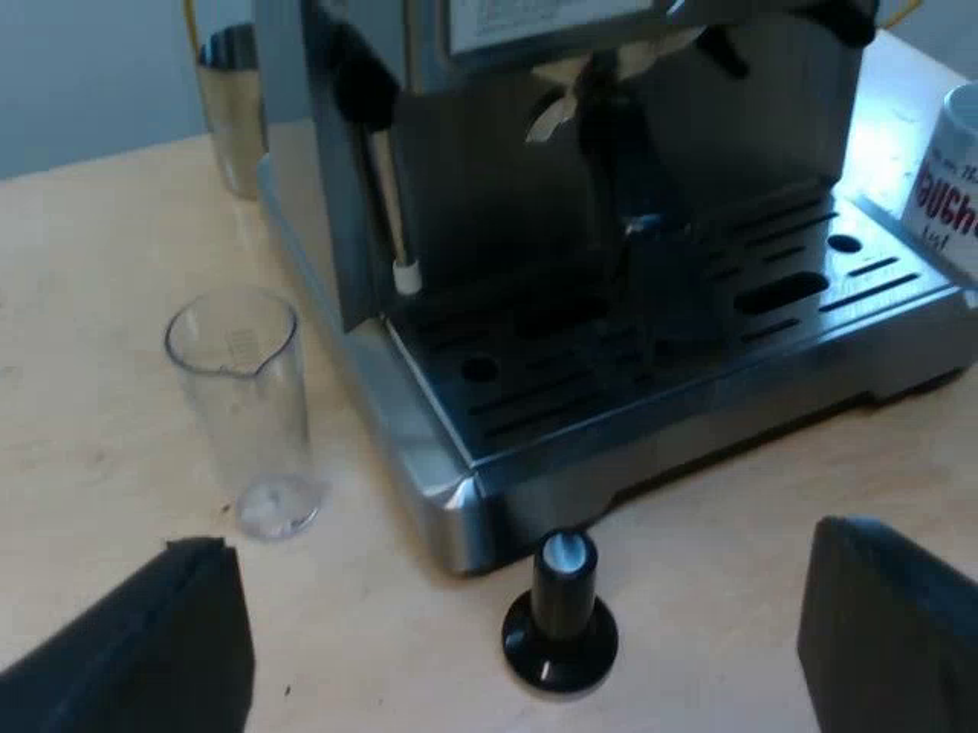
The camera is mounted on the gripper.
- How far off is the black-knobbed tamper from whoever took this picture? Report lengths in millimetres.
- roughly 364 mm
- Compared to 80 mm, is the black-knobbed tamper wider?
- no
